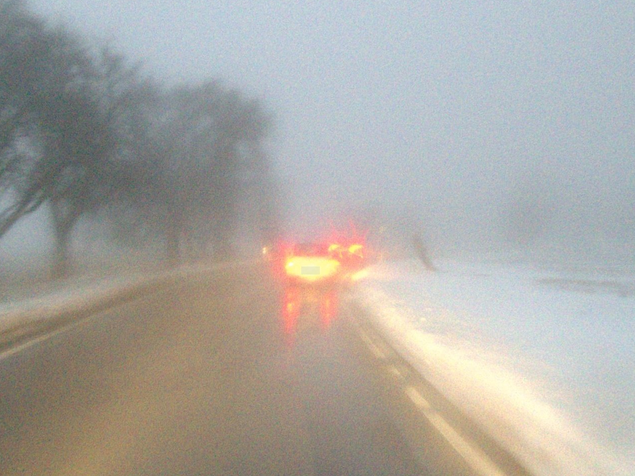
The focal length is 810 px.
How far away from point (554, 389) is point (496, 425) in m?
1.32

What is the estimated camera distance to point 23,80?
20.0 m

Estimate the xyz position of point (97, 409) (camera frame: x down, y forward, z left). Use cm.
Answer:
(143, 700, 193)

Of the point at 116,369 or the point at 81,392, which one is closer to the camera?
the point at 81,392

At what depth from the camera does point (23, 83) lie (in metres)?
20.2

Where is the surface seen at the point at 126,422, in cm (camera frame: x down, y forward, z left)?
(146, 665, 159)

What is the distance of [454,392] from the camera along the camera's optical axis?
336 inches

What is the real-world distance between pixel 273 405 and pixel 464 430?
1767 mm

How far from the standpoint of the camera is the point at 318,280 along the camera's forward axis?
26.1 meters

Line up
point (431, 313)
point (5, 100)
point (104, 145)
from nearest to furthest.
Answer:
point (431, 313), point (5, 100), point (104, 145)

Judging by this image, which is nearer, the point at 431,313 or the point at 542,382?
the point at 542,382

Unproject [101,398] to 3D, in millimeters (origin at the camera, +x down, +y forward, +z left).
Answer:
(1422, 7425, 2008)

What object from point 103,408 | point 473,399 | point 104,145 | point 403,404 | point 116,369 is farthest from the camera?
point 104,145

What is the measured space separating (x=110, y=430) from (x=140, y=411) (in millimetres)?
647

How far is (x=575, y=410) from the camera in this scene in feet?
23.1

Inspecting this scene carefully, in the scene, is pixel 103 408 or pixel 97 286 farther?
pixel 97 286

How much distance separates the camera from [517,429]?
683cm

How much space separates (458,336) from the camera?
40.0ft

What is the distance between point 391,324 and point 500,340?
3278mm

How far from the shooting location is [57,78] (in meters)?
22.3

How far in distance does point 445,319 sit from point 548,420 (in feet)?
27.8

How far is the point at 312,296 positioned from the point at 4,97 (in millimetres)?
11113

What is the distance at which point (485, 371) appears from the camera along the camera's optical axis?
30.2ft
